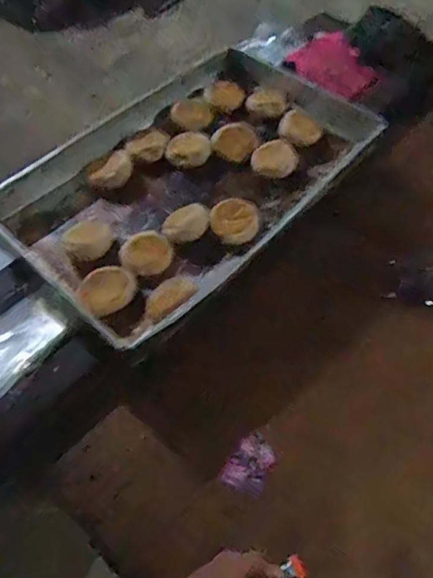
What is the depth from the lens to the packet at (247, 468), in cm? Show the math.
Opposite edges: (261, 434), (232, 488)
True span across the view ≈ 8.4 cm
Apparent span = √((261 − 232)² + (488 − 434)²) = 61 px
Focal length ≈ 480 px
Distance = focal length × true span ÷ apparent span = 480 × 8.4 ÷ 61 = 66.1 cm
